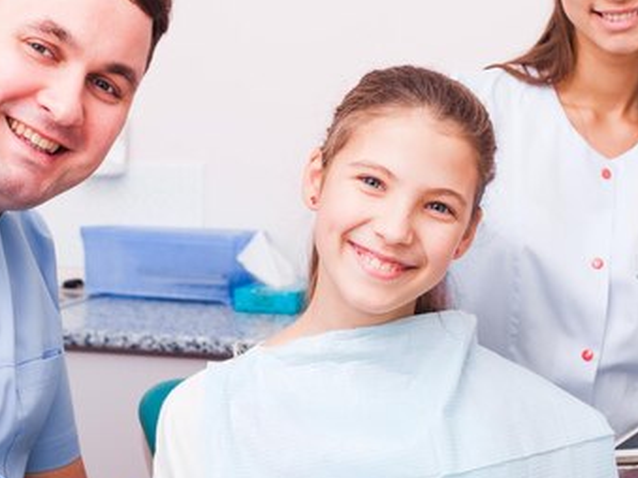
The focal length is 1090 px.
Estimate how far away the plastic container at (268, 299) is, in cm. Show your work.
Edges: (231, 297), (305, 301)
Real size ≈ 15.8 cm
Size in pixels = √((305 − 231)² + (301 − 297)²) = 74 px
Depth = focal length × real size / size in pixels = 1090 × 15.8 / 74 = 232.7 cm
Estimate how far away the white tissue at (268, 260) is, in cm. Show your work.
Edges: (251, 235), (299, 285)
Real size ≈ 15.0 cm
Size in pixels = √((299 − 251)² + (285 − 235)²) = 69 px
Depth = focal length × real size / size in pixels = 1090 × 15.0 / 69 = 237.0 cm
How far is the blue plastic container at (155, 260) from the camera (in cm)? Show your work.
Edges: (83, 271), (252, 278)
Real size ≈ 37.4 cm
Size in pixels = √((252 − 83)² + (278 − 271)²) = 169 px
Depth = focal length × real size / size in pixels = 1090 × 37.4 / 169 = 241.2 cm
